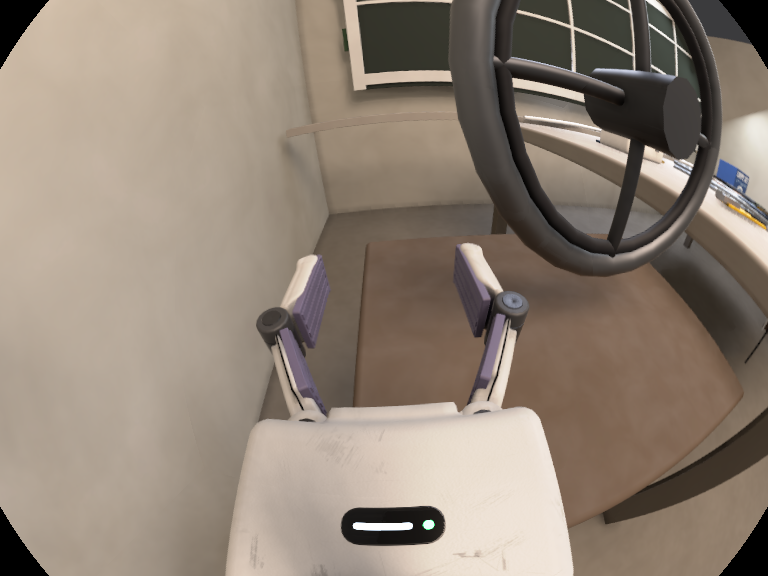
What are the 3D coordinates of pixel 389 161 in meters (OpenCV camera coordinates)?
(0.041, -0.951, 1.849)

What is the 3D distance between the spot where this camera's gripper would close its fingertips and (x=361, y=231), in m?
1.72

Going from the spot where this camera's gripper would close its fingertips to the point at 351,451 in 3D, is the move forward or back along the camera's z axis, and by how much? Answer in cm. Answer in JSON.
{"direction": "back", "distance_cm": 8.8}

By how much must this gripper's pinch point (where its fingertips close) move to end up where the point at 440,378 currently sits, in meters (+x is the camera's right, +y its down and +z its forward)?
(0.050, 0.090, 0.100)

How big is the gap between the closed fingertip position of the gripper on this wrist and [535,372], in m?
0.19

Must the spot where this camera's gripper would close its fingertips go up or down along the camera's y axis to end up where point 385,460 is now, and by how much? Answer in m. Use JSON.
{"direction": "down", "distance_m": 0.040}

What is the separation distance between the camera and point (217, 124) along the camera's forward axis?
61.7 centimetres

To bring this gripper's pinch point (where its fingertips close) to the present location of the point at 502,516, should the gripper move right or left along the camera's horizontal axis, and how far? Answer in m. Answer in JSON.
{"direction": "right", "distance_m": 0.019}

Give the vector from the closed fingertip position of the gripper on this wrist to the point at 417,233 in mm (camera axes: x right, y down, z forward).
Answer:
(216, -352, 1577)

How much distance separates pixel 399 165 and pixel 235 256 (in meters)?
1.50

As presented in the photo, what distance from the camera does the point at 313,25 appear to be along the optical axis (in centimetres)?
114.9

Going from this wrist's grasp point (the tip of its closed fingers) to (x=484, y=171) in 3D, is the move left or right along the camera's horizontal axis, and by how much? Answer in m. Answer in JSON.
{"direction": "right", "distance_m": 0.066}

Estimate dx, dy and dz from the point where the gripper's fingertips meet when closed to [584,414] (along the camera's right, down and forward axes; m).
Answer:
(0.182, 0.122, 0.041)

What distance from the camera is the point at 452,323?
0.29 metres

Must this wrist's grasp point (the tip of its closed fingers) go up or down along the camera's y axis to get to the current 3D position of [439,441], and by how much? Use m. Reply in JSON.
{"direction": "down", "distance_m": 0.037}

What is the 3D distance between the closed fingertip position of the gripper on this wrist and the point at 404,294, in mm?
201

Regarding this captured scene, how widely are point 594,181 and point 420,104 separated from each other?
5.818 feet

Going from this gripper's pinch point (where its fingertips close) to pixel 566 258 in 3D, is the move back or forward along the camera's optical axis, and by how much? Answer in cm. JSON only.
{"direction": "forward", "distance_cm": 6.3}

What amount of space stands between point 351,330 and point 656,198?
110.4cm

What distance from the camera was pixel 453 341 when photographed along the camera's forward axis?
26.9 cm
